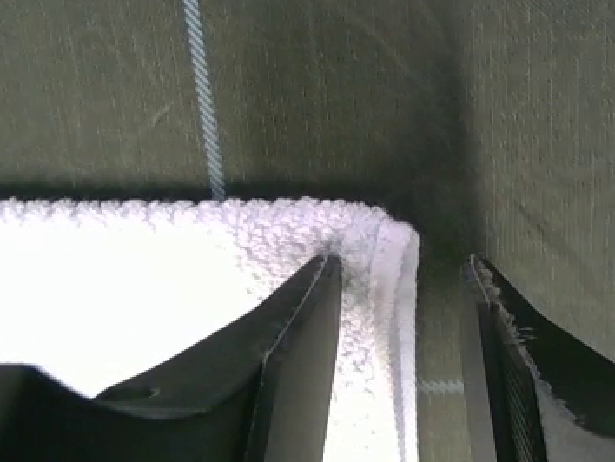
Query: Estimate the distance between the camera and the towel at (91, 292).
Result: 6.2 in
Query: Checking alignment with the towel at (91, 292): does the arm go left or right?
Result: Left
